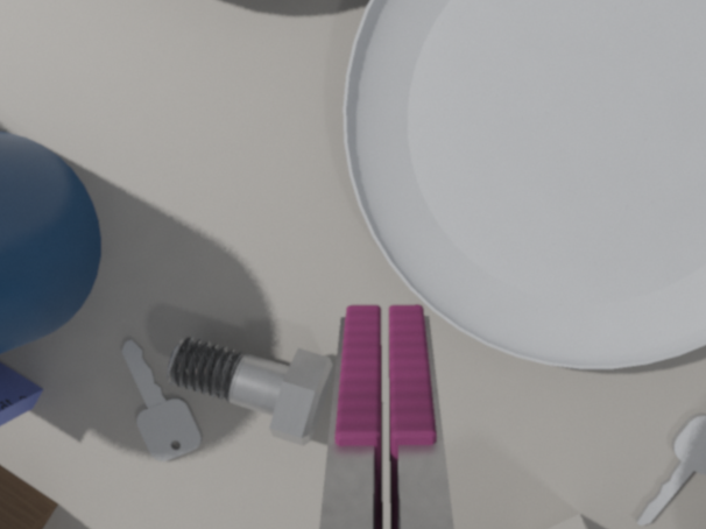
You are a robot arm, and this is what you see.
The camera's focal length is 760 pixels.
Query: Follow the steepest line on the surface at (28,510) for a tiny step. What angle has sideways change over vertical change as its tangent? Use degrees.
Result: 0
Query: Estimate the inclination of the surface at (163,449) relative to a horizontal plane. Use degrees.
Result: 0
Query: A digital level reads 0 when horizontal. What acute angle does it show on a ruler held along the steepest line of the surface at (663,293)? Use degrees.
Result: 14
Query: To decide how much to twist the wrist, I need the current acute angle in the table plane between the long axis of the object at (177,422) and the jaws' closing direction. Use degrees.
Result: 67
